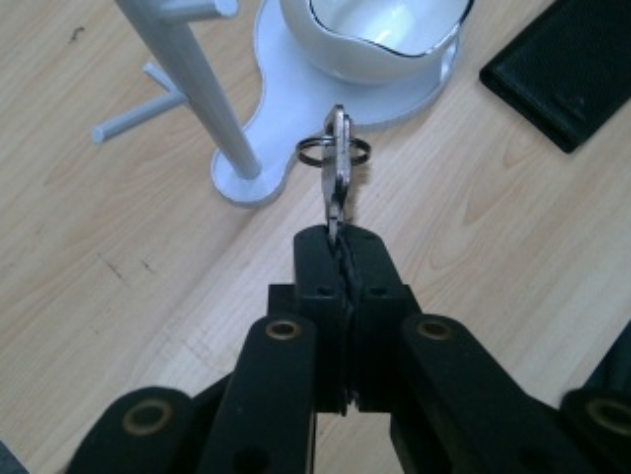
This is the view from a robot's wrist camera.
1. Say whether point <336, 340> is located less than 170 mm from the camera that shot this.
yes
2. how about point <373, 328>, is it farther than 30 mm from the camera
yes
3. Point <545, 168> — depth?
335 mm
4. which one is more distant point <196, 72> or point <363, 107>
point <363, 107>
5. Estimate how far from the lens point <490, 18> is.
363 mm
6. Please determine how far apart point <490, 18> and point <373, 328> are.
371 mm
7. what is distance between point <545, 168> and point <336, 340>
314 mm
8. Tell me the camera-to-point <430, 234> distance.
328 mm
